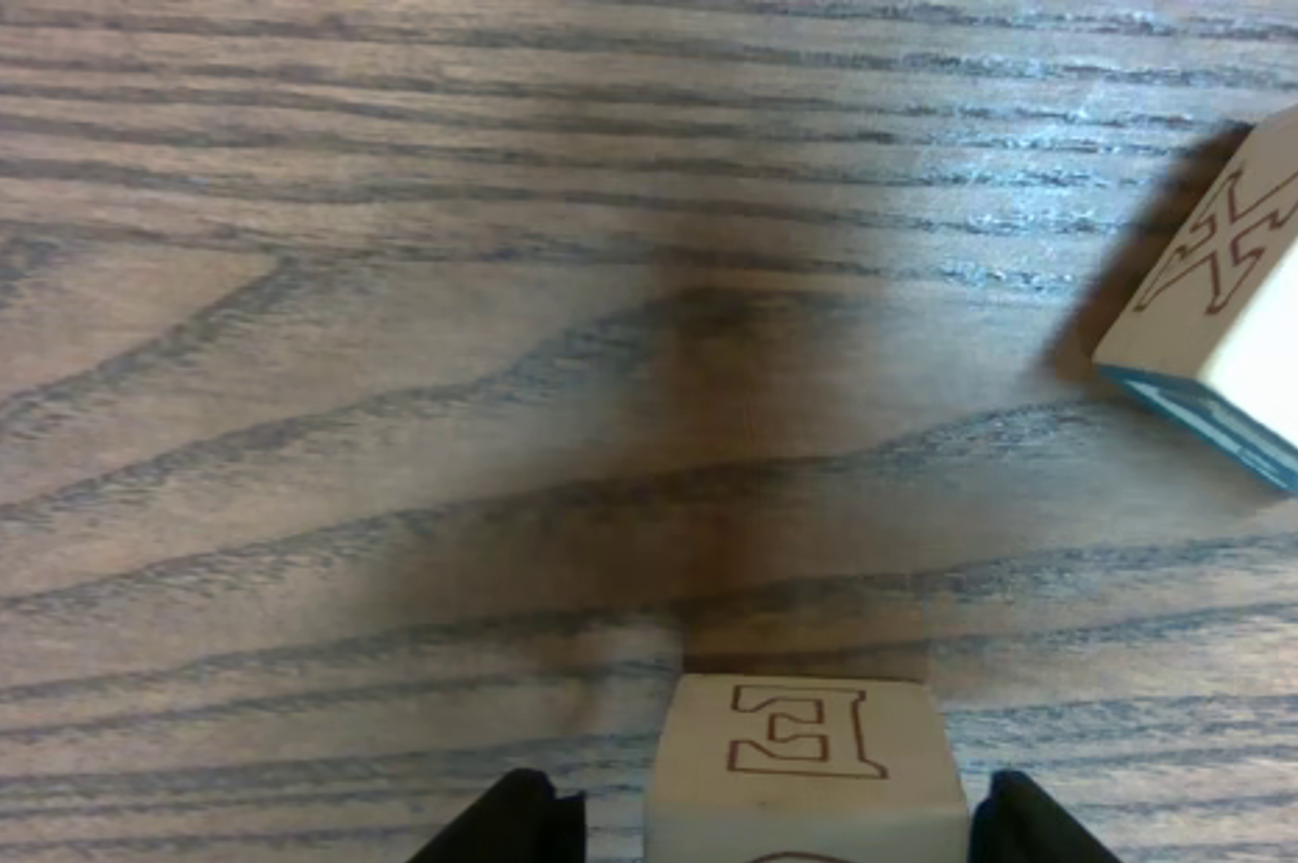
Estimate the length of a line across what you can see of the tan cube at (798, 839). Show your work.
Physical size ≈ 2.9 cm
Edge pixels: (647, 839), (967, 839)
Size in the image = 967 − 647 = 320 px
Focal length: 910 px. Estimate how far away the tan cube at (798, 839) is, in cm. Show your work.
Distance = focal length × physical size ÷ size in the image = 910 × 2.9 ÷ 320 = 8.2 cm
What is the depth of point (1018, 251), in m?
0.10
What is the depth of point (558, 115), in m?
0.10
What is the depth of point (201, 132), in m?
0.10
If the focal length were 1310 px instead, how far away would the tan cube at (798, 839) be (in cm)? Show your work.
Distance = focal length × physical size ÷ size in the image = 1310 × 2.9 ÷ 320 = 11.9 cm
